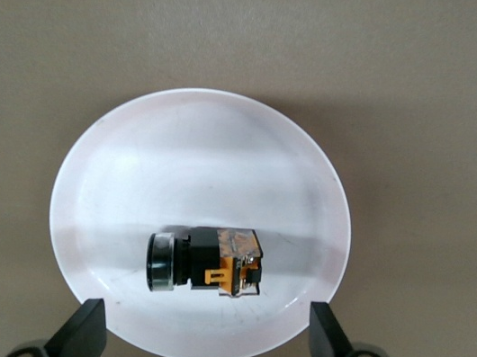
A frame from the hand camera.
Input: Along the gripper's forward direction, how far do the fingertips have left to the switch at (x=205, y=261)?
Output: 1.5 inches
